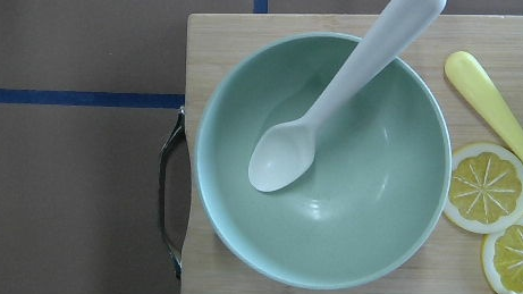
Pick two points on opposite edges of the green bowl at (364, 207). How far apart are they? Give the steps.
Physical size ~ 13.6 cm
Opposite edges: (322, 33), (322, 288)
Size in pixels = 288 - 33 = 255 px
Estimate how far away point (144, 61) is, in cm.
37.1
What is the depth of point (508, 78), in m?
0.353
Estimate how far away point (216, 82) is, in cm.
35.3
